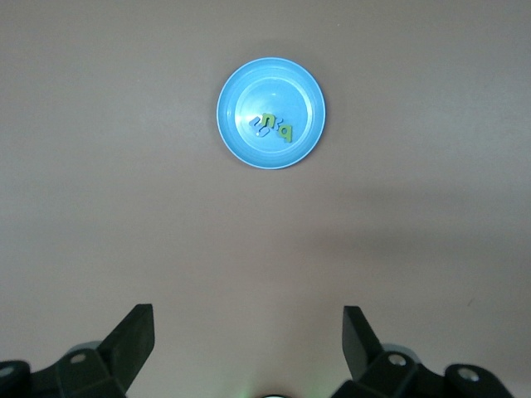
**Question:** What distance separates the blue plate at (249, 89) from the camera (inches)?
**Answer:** 23.5

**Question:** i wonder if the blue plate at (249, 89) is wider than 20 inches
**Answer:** no

